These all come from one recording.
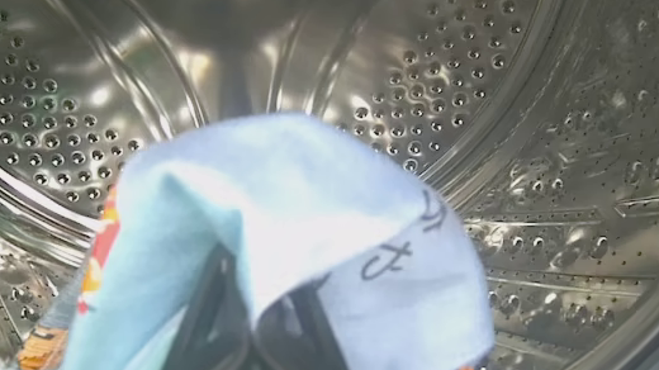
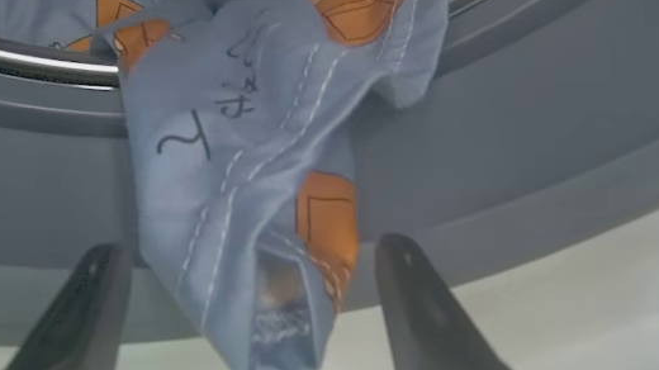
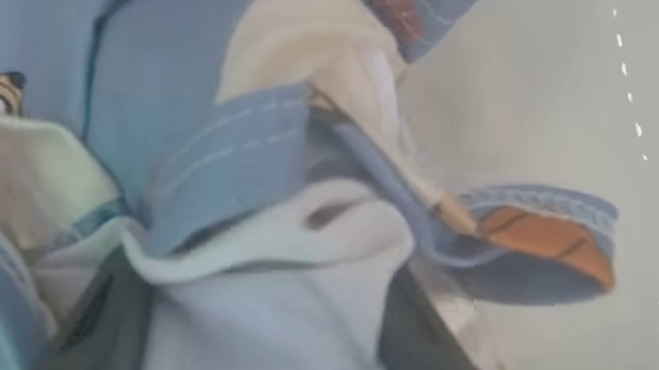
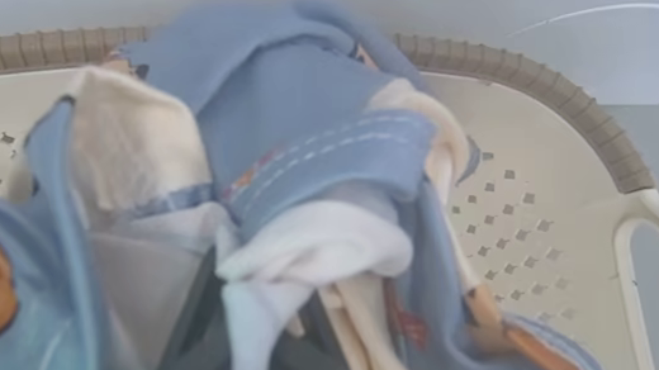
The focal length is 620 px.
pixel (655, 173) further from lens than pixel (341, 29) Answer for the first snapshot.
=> no
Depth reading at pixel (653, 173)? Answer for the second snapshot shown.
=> 5.0 in.
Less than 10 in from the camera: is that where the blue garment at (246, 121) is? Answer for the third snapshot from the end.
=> yes
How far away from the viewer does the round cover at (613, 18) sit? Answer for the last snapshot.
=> Approximately 10.9 in.
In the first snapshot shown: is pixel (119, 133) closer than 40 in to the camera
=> yes
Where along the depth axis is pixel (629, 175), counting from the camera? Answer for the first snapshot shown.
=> Somewhere near 14.9 in.
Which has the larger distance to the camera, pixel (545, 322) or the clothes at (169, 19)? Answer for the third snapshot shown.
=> Pixel (545, 322) sits farther back.
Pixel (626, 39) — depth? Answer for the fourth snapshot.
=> Roughly 11.9 in from the viewpoint.
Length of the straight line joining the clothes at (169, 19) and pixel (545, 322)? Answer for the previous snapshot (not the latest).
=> approx 5.3 in
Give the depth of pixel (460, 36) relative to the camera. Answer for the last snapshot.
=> Somewhere near 10.8 in.
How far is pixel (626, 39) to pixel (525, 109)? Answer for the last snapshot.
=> It comes to 3.7 in.
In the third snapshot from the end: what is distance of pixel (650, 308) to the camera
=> Somewhere near 7.1 in.
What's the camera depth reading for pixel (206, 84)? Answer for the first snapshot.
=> It's 16.3 in away.
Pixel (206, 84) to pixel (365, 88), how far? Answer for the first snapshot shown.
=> 4.5 in
